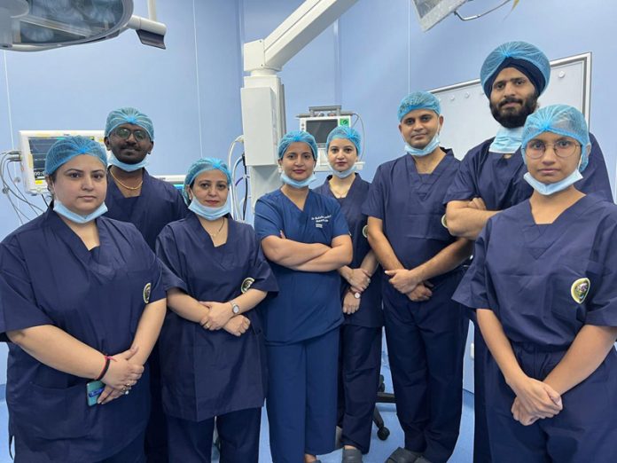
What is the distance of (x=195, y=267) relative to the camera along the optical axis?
1460 millimetres

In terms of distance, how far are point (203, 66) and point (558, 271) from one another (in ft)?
9.49

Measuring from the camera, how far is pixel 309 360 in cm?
173

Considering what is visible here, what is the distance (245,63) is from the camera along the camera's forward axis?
2160mm

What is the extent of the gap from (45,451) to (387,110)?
8.70 ft

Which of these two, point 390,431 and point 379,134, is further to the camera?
point 379,134

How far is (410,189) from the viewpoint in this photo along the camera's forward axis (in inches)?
69.1

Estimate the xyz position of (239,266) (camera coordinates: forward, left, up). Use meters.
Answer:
(1.50, 0.24, -0.12)

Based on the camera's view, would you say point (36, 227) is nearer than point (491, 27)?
Yes

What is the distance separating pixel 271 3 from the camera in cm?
338

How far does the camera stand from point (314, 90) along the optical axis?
3.50 meters

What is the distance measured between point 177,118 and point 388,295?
7.01ft

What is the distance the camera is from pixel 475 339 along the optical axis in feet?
4.95

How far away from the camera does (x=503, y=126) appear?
1463mm

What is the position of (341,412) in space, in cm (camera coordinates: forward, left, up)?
(216, -16, -89)

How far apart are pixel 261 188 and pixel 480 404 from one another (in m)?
1.35

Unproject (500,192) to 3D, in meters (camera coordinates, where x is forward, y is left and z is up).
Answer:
(1.44, -0.63, 0.13)

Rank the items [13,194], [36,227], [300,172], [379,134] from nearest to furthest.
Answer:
[36,227]
[300,172]
[13,194]
[379,134]

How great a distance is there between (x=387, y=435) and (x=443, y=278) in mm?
1003

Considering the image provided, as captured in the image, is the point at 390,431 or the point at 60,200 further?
the point at 390,431

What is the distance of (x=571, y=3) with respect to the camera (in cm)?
187

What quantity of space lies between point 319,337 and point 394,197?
64 cm

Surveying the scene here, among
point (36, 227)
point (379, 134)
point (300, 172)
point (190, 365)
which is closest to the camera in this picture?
point (36, 227)
